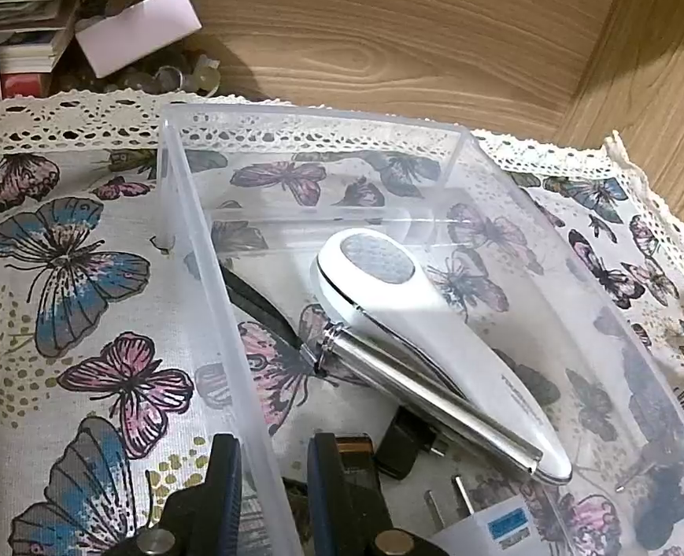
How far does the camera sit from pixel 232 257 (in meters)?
0.236

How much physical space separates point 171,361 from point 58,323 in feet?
0.177

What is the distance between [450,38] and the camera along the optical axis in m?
0.408

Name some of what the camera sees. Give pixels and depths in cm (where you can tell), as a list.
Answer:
- clear plastic bin (197, 259)
- white plug adapter (487, 531): 12.8 cm
- silver rod (401, 377): 18.4 cm

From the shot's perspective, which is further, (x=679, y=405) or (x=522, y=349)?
(x=522, y=349)

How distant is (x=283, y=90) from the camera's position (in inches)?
15.40

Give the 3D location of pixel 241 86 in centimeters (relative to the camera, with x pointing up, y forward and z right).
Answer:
(16.0, 37.3, -7.9)

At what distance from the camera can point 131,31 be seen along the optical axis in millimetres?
243

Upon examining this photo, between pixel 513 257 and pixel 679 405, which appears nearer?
pixel 679 405

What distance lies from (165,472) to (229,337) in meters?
0.072

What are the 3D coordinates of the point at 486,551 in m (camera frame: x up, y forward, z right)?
(-0.080, 0.124, 0.046)

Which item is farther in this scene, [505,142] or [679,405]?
[505,142]

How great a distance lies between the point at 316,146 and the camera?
226 millimetres

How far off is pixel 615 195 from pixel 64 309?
19.66 inches

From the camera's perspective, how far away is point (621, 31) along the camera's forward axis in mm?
415

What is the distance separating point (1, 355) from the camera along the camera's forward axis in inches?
6.31

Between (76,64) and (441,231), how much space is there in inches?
9.64

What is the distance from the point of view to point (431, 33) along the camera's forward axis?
15.69 inches
